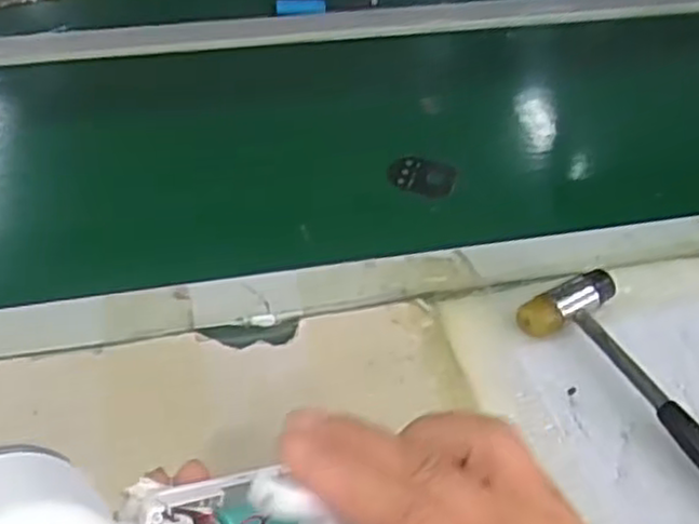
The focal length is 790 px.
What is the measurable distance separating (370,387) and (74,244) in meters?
0.633

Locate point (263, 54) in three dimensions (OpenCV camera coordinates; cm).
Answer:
(-8.7, -20.8, 79.4)

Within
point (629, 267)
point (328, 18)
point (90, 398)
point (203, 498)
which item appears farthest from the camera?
point (328, 18)

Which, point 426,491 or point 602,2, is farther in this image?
point 602,2

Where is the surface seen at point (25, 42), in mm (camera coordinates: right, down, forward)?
(-324, -219, 798)

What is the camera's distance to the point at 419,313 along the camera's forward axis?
49.8 cm

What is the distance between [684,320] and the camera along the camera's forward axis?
1.618ft

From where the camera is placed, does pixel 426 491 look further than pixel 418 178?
No

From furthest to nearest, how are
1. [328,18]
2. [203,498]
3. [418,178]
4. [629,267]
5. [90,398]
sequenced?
[328,18]
[418,178]
[629,267]
[90,398]
[203,498]

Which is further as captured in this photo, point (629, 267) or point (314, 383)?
point (629, 267)

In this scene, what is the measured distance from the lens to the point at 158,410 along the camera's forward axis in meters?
0.446

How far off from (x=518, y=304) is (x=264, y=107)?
42.2 cm

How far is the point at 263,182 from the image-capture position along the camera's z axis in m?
0.856

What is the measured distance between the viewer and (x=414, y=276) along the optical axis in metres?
0.525

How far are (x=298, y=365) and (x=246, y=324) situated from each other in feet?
0.156

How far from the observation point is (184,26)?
0.789 meters

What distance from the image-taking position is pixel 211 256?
93.4 cm

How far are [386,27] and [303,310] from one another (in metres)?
0.383

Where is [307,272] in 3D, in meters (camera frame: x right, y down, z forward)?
(-0.028, 0.007, 0.526)

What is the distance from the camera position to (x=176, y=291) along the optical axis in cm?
51.2

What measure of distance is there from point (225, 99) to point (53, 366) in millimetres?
423

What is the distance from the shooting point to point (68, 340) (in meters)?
0.480

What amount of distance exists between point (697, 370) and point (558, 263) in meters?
0.113
